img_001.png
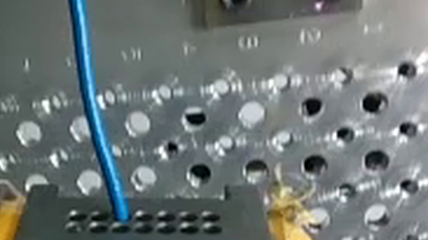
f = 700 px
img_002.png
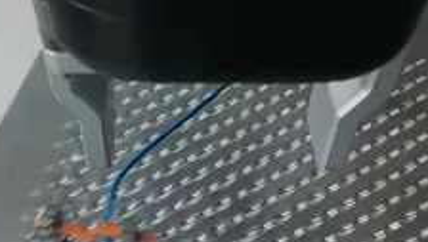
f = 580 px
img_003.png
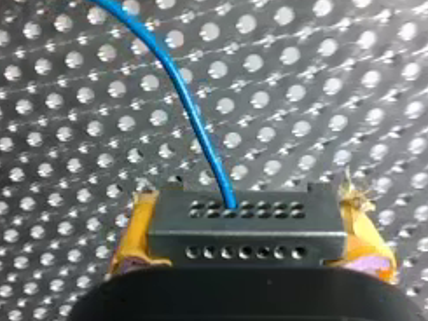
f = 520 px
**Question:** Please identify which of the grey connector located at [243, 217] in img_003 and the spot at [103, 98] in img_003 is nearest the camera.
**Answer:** the grey connector located at [243, 217] in img_003

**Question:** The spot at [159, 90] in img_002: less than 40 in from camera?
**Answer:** yes

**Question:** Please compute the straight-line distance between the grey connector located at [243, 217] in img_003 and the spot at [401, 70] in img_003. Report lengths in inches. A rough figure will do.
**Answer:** 8 in

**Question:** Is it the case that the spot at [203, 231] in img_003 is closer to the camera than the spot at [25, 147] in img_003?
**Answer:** yes

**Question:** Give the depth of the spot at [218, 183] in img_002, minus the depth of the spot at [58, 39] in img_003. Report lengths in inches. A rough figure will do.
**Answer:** 3 in

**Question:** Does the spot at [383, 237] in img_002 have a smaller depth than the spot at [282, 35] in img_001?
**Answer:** no

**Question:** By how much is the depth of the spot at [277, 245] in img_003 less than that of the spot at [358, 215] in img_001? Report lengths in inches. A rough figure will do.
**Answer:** 6 in

